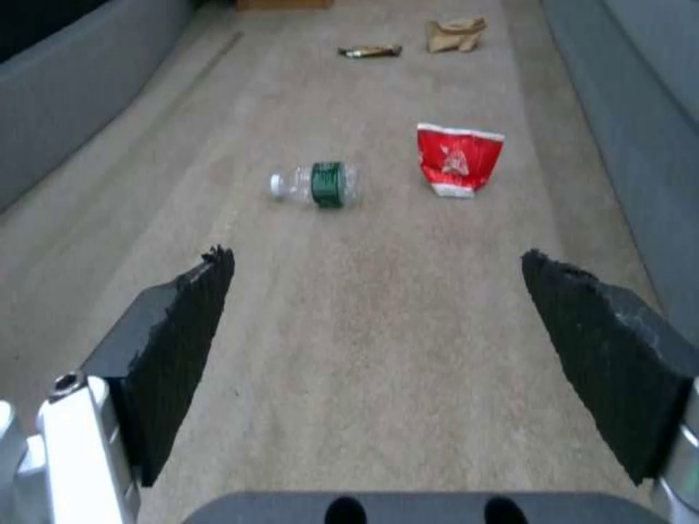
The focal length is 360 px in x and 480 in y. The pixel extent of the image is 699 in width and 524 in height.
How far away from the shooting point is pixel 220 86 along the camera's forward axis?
3.498 feet

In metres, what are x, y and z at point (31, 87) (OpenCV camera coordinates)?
(-0.691, -0.288, 0.770)

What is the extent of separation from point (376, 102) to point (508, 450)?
2.365ft

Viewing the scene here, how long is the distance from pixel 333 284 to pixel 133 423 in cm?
51.8

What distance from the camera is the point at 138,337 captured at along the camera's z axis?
74 mm

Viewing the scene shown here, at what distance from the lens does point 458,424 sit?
438 mm

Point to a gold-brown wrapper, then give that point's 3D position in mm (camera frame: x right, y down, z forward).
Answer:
(370, 51), at (63, -502, 1115)

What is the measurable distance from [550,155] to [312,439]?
0.656m

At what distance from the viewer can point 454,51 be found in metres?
1.098

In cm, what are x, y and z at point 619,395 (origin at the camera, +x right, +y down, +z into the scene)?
(6.4, 2.3, 8.5)

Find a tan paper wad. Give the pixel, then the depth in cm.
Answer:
[454, 33], 108.8 cm

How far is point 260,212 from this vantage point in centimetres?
70.7

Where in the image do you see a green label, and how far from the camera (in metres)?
(318,184), 0.661 metres

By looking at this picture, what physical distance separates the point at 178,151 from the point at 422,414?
748 mm

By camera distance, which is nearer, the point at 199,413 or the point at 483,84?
the point at 199,413

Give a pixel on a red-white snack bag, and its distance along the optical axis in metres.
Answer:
(458, 159), 0.670 metres

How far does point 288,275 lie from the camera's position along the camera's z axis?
60.2 cm

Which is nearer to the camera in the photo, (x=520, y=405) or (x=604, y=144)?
(x=520, y=405)

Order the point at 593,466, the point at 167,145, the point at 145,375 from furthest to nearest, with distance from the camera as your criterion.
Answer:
1. the point at 167,145
2. the point at 593,466
3. the point at 145,375

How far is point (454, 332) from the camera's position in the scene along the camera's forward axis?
515 mm

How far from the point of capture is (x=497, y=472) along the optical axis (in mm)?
404
